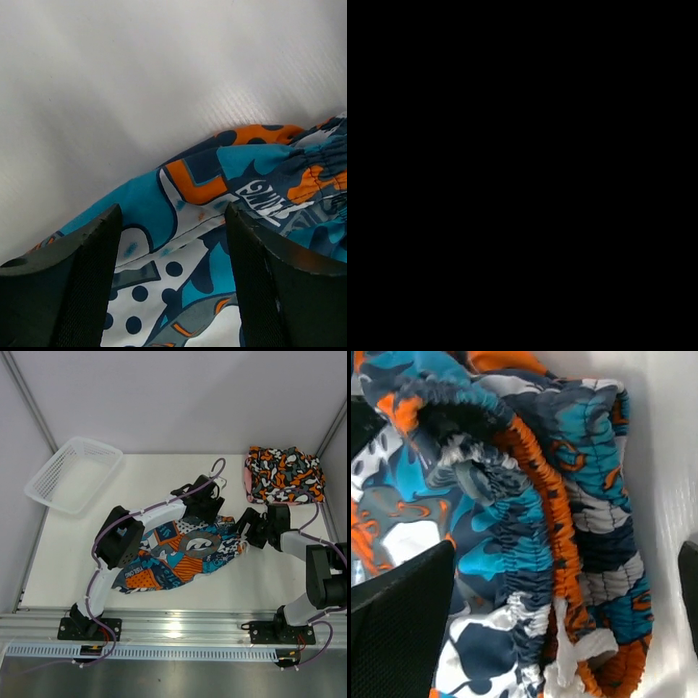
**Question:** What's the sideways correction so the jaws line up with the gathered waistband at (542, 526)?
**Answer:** 0.005 m left

